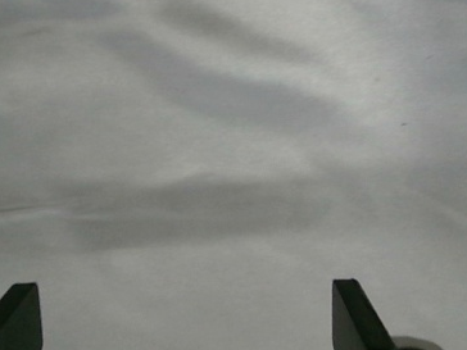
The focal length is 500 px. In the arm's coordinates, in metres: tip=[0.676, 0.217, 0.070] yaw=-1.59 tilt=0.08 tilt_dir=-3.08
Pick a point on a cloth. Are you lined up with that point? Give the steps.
Cloth: pixel (182, 105)
Where the gripper would land: (195, 205)
Error right in the picture: about -0.005 m
Error up in the picture: about 0.048 m
Picture right, in the arm's axes = (cos(yaw), sin(yaw)) = (cos(-1.59), sin(-1.59)) = (-0.019, -1.000)
Picture up, in the arm's axes = (-sin(yaw), cos(yaw)) = (1.000, -0.019)
Move = error right * picture right + error up * picture up = -0.005 * (-0.019, -1.000) + 0.048 * (1.000, -0.019) = (0.048, 0.004) m
New position = tip + move = (0.676, 0.217) + (0.048, 0.004) = (0.724, 0.221) m
Length of the move = sqrt(0.048^2 + 0.004^2) = 0.048 m
Lined up (within 0.02 m)? 0.048 >= 0.02, so no
